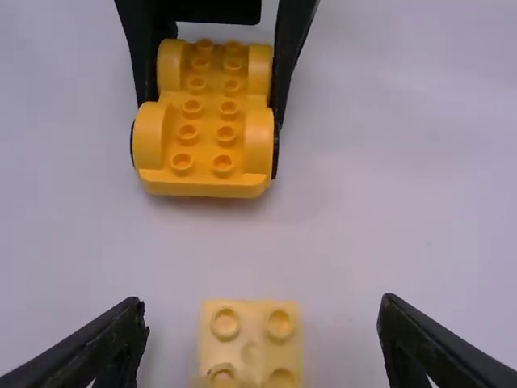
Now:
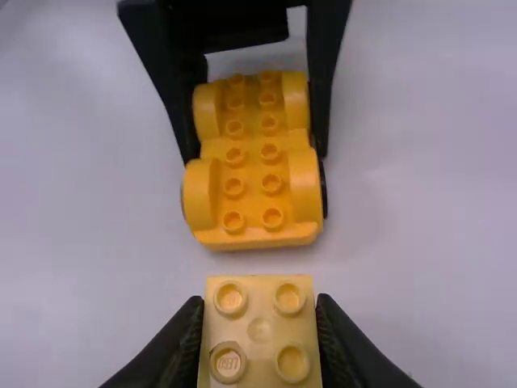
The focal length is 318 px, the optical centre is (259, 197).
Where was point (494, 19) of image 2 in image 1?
[417, 56]
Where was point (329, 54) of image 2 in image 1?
[297, 30]
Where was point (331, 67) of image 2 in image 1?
[296, 42]
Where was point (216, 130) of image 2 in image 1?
[178, 82]
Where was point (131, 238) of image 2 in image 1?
[65, 180]
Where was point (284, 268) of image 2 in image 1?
[231, 222]
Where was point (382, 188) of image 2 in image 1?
[325, 165]
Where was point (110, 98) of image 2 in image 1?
[54, 43]
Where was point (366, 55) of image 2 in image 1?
[317, 59]
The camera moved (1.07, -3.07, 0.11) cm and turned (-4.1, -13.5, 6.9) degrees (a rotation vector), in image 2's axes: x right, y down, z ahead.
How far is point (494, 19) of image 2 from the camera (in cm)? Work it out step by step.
Match in image 1: (417, 56)
Lens distortion: small
Without the rotation = (417, 56) rotated by (4.1, 13.5, -6.9) degrees = (510, -26)
Disparity in y = -26 - 19 = -45 px
Pixels from centre = -26 - 197 = -223 px
Depth = (focal length * move down - pixels from centre * move ahead) / disparity = (318 * (-3.07) - (-223) * 0.11) / (-45) = (-976.26 - (-24.53)) / (-45) = -951.73 / (-45) = 21.1 cm
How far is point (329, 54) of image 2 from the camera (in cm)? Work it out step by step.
Match in image 1: (297, 30)
Lens distortion: small
Without the rotation = (297, 30) rotated by (4.1, 13.5, -6.9) degrees = (356, -19)
Disparity in y = -19 - 54 = -73 px
Pixels from centre = -19 - 197 = -216 px
Depth = (focal length * move down - pixels from centre * move ahead) / disparity = (318 * (-3.07) - (-216) * 0.11) / (-73) = (-976.26 - (-23.76)) / (-73) = -952.5 / (-73) = 13.0 cm
